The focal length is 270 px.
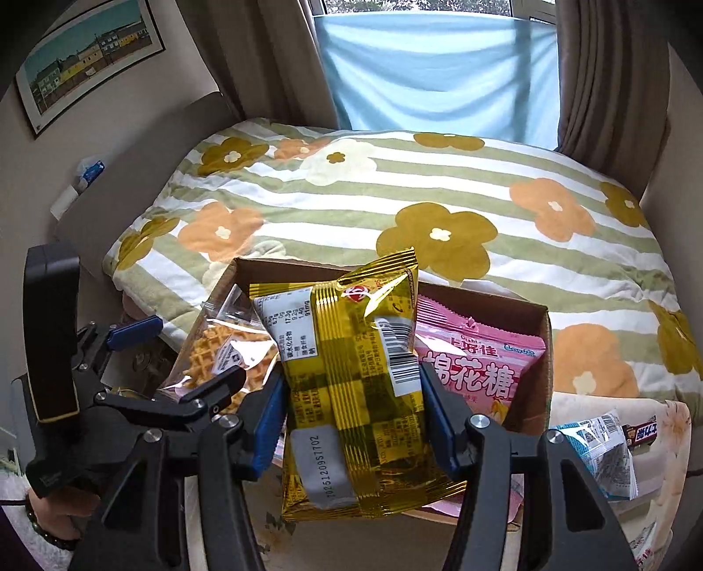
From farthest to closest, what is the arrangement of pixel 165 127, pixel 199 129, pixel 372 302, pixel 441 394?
1. pixel 199 129
2. pixel 165 127
3. pixel 372 302
4. pixel 441 394

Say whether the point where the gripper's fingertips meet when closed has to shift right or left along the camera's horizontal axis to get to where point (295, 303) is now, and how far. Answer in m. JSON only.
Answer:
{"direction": "left", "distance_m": 0.026}

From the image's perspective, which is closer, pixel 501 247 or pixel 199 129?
pixel 501 247

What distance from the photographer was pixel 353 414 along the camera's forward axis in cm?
9.5

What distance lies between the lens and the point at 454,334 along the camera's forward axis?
176 millimetres

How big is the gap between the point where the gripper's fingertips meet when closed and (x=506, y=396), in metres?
0.102

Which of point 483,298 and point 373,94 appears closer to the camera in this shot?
point 483,298

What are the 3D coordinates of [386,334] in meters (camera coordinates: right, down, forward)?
(0.014, 0.014, 0.107)

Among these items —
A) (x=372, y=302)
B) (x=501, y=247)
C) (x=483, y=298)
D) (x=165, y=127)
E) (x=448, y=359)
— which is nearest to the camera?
(x=372, y=302)

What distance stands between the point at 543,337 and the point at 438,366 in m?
0.101

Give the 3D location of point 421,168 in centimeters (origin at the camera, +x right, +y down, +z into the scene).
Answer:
(22.2, -42.5, 77.6)

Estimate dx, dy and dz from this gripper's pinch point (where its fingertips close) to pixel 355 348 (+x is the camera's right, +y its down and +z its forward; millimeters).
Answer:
(0, -18, -25)

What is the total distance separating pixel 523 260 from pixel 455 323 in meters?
0.498

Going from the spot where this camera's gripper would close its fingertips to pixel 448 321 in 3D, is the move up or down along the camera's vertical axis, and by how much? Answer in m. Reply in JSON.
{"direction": "up", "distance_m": 0.021}

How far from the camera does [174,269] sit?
1.991 feet

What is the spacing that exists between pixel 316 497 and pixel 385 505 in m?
0.029

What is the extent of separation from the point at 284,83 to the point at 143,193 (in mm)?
881

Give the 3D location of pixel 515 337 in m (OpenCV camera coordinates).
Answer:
(0.123, 0.028, 0.176)

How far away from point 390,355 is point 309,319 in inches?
1.43

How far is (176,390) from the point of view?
0.201 meters

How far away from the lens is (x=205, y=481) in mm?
49

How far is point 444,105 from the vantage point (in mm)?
982

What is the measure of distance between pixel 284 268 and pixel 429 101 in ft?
4.091

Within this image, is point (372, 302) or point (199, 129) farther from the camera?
point (199, 129)

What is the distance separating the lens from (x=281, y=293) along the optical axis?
4.84 inches

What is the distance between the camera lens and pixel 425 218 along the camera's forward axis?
0.651 meters

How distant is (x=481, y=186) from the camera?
0.690 m
